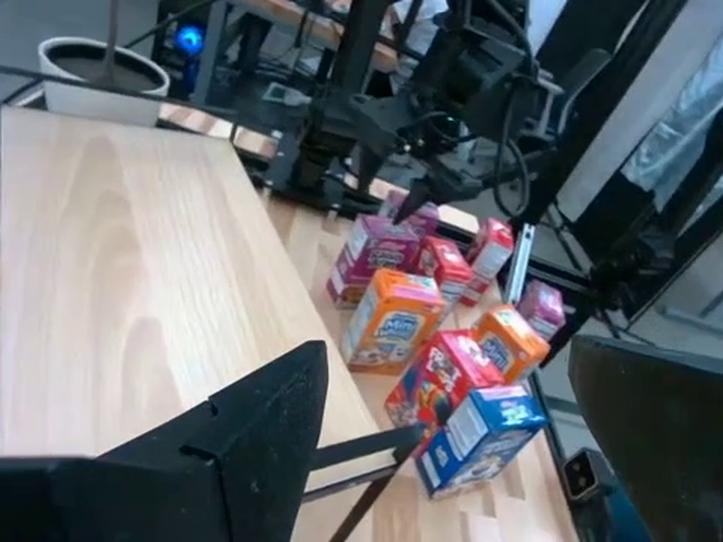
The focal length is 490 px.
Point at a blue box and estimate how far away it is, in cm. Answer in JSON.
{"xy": [496, 420], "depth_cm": 42.4}
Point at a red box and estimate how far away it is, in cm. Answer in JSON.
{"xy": [449, 369], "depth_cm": 47.1}
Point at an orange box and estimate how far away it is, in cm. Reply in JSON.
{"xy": [395, 318], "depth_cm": 51.4}
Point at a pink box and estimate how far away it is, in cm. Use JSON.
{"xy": [383, 243], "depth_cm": 59.9}
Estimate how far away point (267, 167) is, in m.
0.82
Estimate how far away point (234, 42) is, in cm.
259.7
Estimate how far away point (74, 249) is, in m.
0.33
